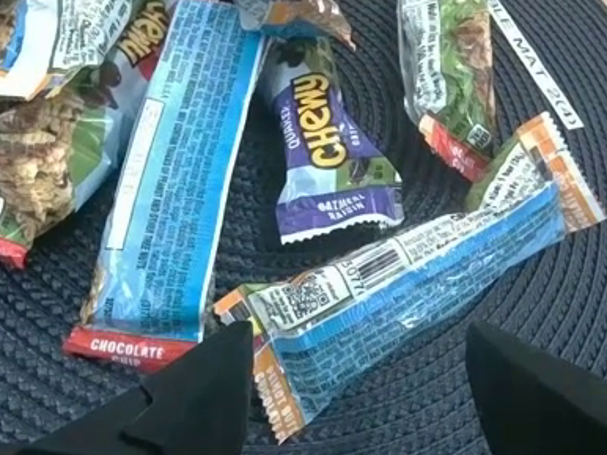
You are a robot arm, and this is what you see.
Query: does the gripper need to shift left to line up with the white strip at (x=142, y=142)
Result: Yes.
Query: How much do I need to move up or down, in my own frame, to center the gripper on the white strip at (x=142, y=142)? Spell it out.
Result: Up by four centimetres.
Query: In the approach direction, what's the distance between the fingertips and the white strip at (x=142, y=142)? Spell it out.
Result: Four centimetres.
